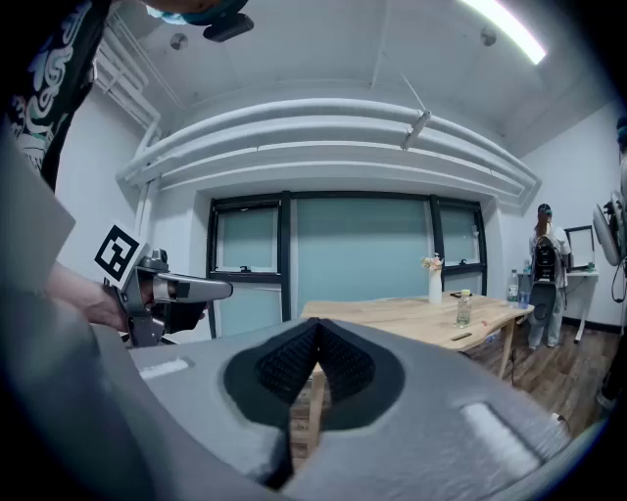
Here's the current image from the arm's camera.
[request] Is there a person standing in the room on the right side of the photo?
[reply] Yes, there is.
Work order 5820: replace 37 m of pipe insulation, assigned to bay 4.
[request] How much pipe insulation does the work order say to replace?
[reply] 37 m
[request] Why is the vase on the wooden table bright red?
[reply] The vase on the table is white, not red.
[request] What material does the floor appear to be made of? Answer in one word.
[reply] Wood
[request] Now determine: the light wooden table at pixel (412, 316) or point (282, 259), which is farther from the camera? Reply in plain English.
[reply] Point (282, 259) is further.
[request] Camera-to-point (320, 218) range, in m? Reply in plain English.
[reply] It's about 1.49 m away.
